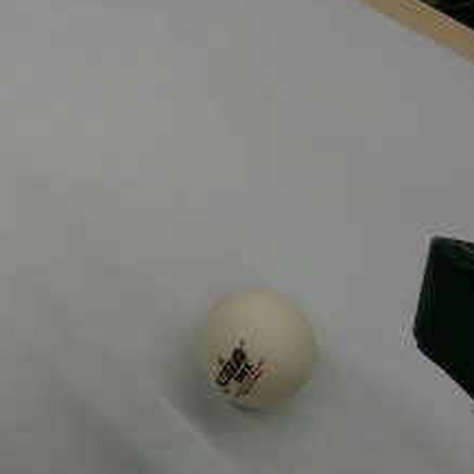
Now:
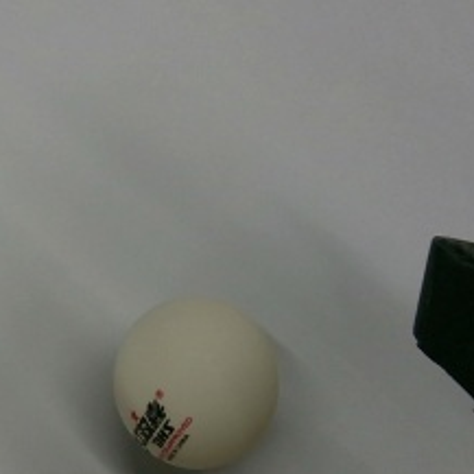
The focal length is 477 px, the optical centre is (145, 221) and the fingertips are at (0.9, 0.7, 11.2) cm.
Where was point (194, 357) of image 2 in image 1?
[265, 320]
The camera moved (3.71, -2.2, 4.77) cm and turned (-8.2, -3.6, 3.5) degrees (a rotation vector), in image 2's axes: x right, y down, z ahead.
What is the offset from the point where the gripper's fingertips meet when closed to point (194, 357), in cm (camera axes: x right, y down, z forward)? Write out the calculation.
Match in image 1: (265, 320)
Lens distortion: small
With the camera's turn undone = (265, 320) rotated by (8.2, 3.6, -3.5) degrees = (299, 243)
Disparity in y = 243 − 357 = -114 px
Pixels from centre = 243 − 221 = 22 px
Depth = (focal length × move down − pixels from centre × move ahead) ÷ disparity = (477 × (-2.2) − 22 × 4.77) ÷ (-114) = (-1049.4 − 104.94) ÷ (-114) = -1154.34 ÷ (-114) = 10.1 cm
Right of the camera = (x − centre x) × depth ÷ focal length = (194 − 145) × 10.1 ÷ 477 = 1.0 cm
Down from the camera = (y − centre y) × depth ÷ focal length = (357 − 221) × 10.1 ÷ 477 = 2.9 cm
Offset = (right, down, depth) − fingertips = (1.0, 2.9, 10.1) − (0.9, 0.7, 11.2) = (0.1, 2.2, -1.1) cm
Between the fingers? no
